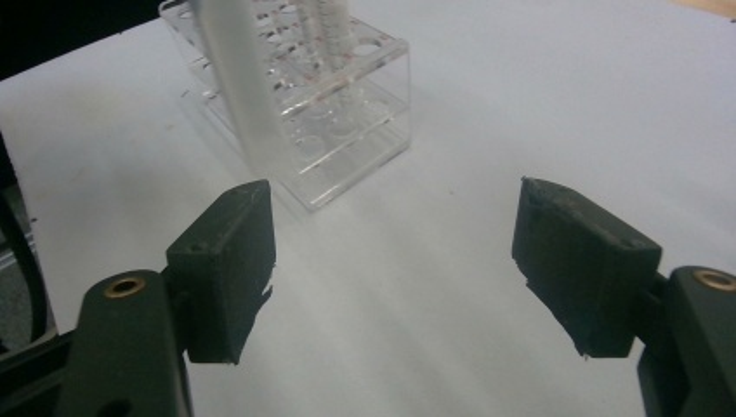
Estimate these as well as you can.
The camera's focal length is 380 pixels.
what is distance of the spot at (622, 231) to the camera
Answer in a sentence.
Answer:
From where the picture was taken, the spot at (622, 231) is about 7.3 cm away.
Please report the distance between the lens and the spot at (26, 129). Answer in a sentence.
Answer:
From where the picture was taken, the spot at (26, 129) is about 29.8 cm away.
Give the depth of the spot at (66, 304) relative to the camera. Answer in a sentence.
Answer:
The camera sees the spot at (66, 304) at a depth of 19.9 cm.
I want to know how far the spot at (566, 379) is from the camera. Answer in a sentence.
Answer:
From the lens, the spot at (566, 379) is about 15.7 cm away.
